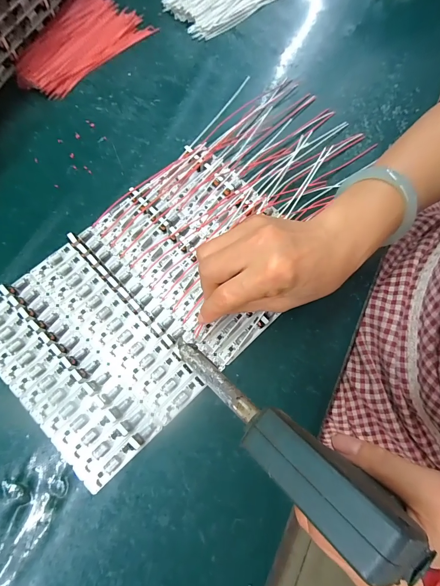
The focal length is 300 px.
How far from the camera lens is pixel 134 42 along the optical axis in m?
0.379

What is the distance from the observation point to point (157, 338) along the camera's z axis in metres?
0.267

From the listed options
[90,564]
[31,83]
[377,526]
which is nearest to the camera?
[377,526]

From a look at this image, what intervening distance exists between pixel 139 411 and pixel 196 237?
6.85 inches

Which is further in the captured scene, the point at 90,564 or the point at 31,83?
the point at 31,83

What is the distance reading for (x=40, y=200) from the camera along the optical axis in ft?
0.995

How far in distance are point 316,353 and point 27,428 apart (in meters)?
0.264

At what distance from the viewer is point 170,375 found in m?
0.257

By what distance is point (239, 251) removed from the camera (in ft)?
0.693

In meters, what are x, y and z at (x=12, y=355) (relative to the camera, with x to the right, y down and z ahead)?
(-0.184, 0.057, 0.252)

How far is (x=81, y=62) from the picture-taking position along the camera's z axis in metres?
0.353

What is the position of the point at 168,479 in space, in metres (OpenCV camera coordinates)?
(-0.043, 0.157, 0.232)

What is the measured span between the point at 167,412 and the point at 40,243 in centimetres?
20.4

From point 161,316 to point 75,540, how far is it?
0.626 ft

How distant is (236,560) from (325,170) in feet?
1.237

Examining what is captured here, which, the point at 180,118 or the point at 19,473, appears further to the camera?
the point at 180,118

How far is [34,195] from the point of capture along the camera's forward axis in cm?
30.4

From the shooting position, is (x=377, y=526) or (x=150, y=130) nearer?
(x=377, y=526)

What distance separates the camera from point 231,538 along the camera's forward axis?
21.9cm

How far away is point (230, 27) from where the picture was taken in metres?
0.401

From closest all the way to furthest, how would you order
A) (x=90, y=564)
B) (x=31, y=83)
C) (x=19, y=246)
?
1. (x=90, y=564)
2. (x=19, y=246)
3. (x=31, y=83)

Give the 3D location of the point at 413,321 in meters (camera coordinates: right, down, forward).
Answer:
(0.200, 0.032, 0.311)

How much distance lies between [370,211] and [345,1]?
359 mm
